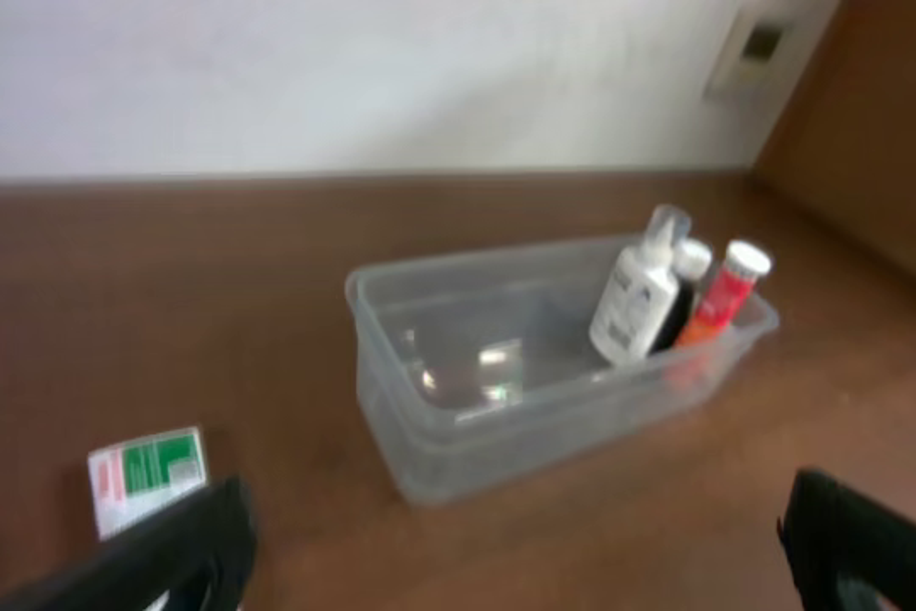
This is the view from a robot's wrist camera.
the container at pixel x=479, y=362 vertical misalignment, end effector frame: Down by 0.170 metres
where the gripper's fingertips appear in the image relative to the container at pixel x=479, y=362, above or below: Below
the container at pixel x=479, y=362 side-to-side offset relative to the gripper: Left by 0.036 metres
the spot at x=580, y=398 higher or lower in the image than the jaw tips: Higher
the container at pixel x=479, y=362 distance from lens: 0.456 metres
